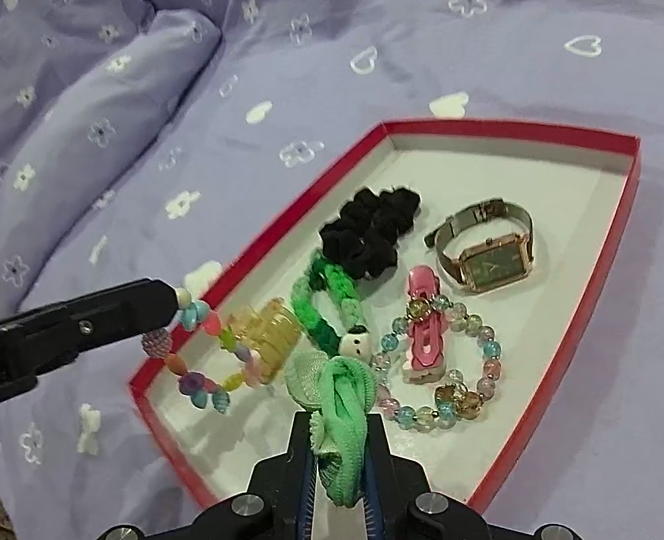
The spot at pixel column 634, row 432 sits 119 mm from the camera.
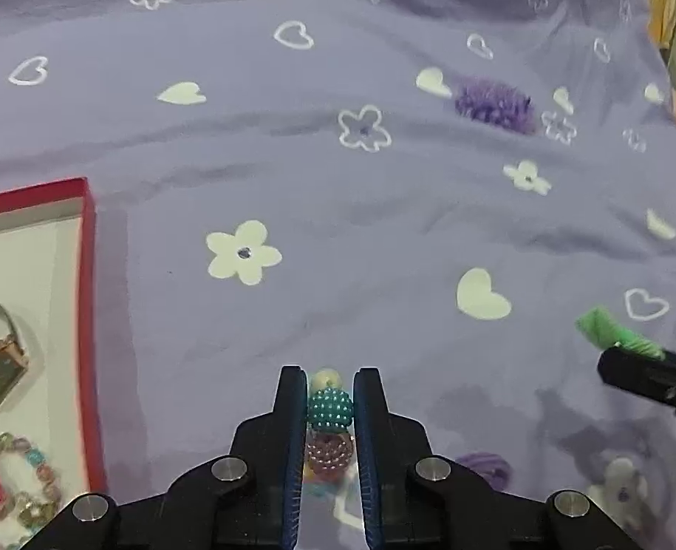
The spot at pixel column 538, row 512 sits 70 mm from the camera.
